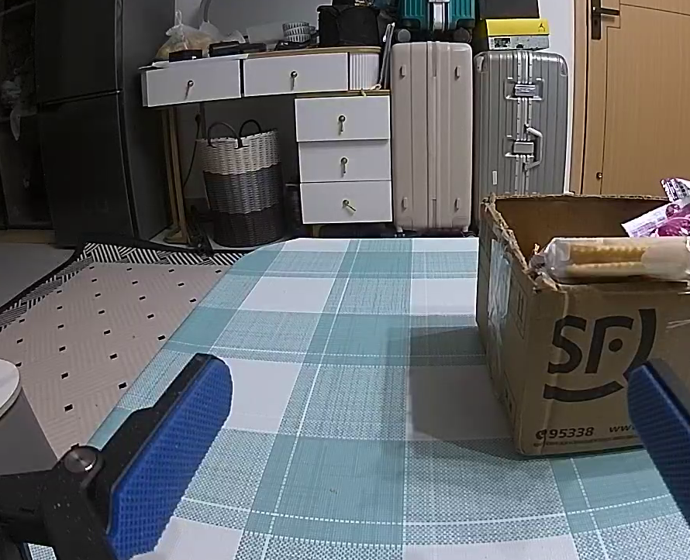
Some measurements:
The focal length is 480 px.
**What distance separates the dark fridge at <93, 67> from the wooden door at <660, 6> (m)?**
3.01 meters.

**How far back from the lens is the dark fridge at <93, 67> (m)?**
1.81 meters.

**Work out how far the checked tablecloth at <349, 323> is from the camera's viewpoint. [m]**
0.45 meters.

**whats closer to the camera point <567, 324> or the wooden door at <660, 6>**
Point <567, 324>.

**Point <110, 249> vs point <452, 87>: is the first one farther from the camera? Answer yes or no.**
Yes.

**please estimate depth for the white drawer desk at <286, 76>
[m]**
1.86 meters.

